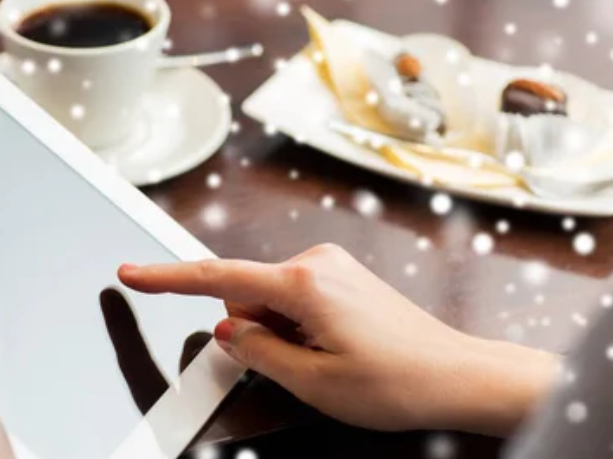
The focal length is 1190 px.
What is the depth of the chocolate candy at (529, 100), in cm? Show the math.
Endpoints: (500, 97), (566, 97)
True size ≈ 5.4 cm
Size in the image = 566 − 500 = 66 px
Depth = focal length × true size / size in the image = 1190 × 5.4 / 66 = 97.4 cm
